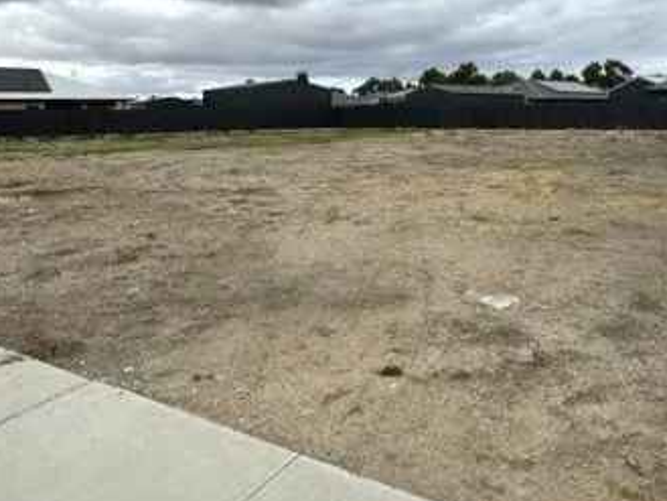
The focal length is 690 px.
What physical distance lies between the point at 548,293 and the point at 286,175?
33.8ft

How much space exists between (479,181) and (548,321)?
9.02m

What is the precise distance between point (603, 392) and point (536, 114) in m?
36.6

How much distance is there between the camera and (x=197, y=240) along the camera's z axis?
829cm

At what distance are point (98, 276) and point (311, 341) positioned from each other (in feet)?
9.10

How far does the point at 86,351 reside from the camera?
187 inches

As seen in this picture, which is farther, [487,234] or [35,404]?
[487,234]

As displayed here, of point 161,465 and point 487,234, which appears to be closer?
point 161,465

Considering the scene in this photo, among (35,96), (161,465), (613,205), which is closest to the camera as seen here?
(161,465)

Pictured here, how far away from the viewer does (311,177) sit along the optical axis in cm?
1503

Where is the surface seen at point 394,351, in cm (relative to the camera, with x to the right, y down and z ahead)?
(39, 62, 466)

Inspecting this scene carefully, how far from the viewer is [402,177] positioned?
14.8m

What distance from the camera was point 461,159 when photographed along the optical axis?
1963 centimetres

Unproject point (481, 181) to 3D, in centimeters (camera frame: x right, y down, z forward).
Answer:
(297, -144, 1387)

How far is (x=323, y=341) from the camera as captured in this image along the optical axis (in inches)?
191

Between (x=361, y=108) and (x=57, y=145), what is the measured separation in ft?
76.7

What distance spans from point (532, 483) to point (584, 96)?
71.7m

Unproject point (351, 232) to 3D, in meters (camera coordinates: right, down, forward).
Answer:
(0.22, -0.26, 8.55)

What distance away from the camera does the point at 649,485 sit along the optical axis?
315 centimetres

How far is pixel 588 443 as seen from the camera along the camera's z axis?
11.5ft

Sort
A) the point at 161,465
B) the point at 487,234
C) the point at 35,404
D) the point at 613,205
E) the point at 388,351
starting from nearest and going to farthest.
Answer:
the point at 161,465 < the point at 35,404 < the point at 388,351 < the point at 487,234 < the point at 613,205

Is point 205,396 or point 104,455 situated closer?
point 104,455

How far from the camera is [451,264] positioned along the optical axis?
6893mm
